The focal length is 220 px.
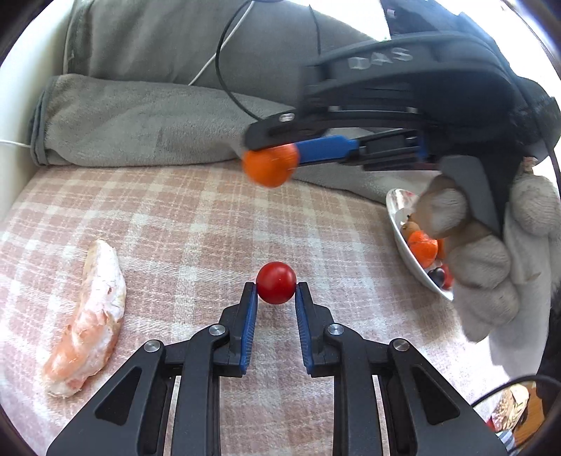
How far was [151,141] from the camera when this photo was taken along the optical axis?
0.17 metres

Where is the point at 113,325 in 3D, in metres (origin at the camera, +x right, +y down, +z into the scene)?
(-0.086, 0.048, 0.082)

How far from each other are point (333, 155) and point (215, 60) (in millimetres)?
152

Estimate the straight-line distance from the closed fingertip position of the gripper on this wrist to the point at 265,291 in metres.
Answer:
0.02

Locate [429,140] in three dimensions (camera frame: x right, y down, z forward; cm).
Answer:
(7.1, -4.3, 7.5)

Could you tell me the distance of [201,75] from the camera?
0.18 m

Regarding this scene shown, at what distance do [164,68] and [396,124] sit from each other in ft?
0.78

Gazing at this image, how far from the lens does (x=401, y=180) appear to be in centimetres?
27.2

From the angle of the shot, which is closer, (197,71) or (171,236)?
(171,236)

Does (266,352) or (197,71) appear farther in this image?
(197,71)

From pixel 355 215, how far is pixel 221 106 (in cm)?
18.5

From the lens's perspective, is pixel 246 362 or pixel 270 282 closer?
pixel 246 362

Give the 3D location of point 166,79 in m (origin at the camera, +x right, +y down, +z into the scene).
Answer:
(-0.122, -0.171, 0.171)

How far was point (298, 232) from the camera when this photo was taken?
188mm

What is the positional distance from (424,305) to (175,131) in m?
0.30

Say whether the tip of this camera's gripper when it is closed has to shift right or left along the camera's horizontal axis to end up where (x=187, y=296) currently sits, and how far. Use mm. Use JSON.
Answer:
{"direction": "left", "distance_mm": 55}

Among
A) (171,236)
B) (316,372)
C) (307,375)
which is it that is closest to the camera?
(316,372)

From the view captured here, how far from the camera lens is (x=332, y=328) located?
0.08 m

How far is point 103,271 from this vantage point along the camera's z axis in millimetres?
88

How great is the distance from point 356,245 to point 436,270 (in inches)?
4.07

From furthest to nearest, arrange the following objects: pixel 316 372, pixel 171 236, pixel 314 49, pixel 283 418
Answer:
pixel 314 49
pixel 171 236
pixel 283 418
pixel 316 372

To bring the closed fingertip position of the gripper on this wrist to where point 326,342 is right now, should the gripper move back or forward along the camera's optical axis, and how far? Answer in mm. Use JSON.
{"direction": "back", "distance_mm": 56}

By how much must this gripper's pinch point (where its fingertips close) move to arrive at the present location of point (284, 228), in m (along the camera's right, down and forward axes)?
(0.007, -0.039, 0.054)

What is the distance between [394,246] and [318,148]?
0.536 ft

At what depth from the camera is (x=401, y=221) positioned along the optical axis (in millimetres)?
241

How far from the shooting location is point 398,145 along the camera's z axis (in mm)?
107

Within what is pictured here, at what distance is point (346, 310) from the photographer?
0.494ft
